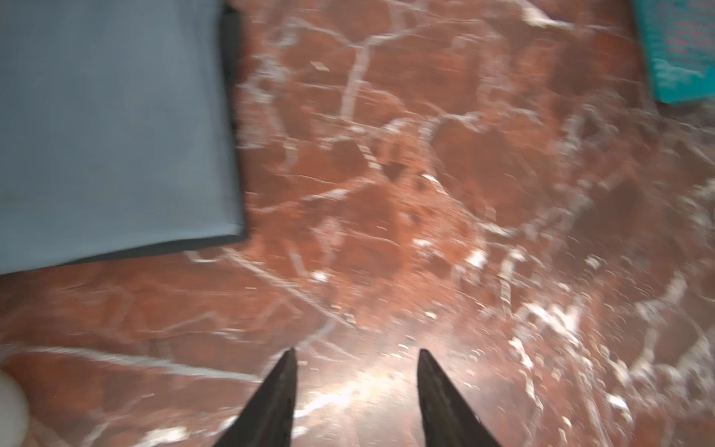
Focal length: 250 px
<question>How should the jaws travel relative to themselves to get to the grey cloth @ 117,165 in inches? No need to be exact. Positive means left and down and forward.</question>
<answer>(7, -2, 5)</answer>
